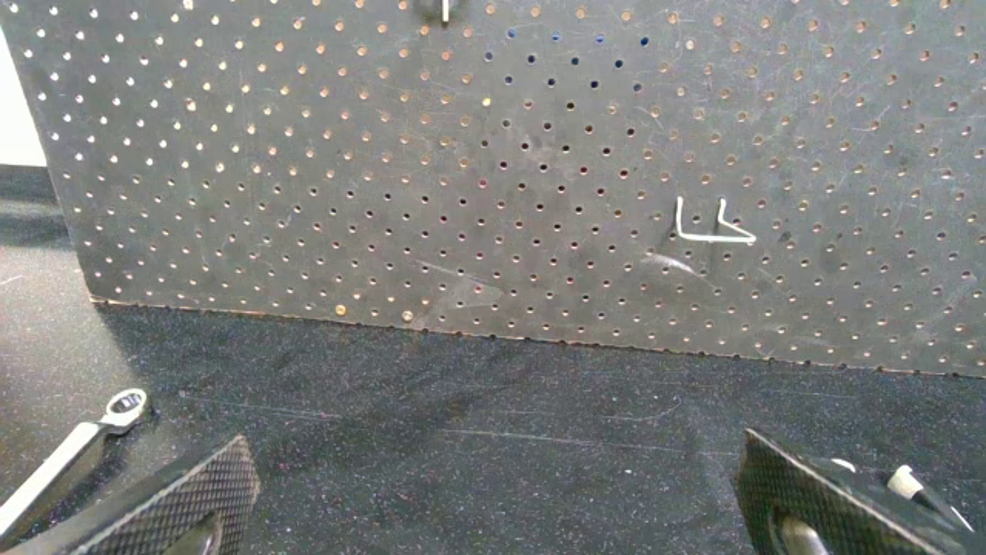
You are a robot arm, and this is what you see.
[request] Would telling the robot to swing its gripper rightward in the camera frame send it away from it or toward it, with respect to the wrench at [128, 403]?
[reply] away from it
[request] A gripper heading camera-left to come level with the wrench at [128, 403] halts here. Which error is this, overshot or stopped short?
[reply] stopped short
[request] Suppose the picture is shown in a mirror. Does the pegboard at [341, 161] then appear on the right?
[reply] yes
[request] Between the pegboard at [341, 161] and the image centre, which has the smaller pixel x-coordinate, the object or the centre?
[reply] the object
